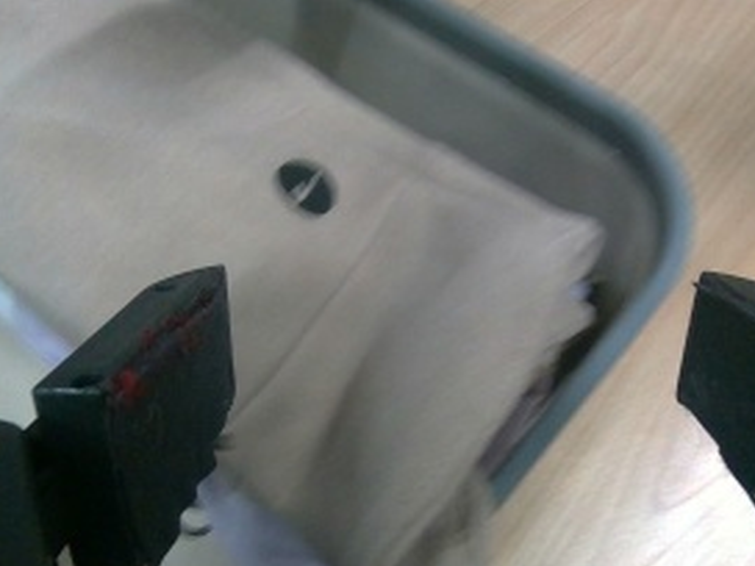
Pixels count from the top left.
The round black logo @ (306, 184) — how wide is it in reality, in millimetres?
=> 15 millimetres
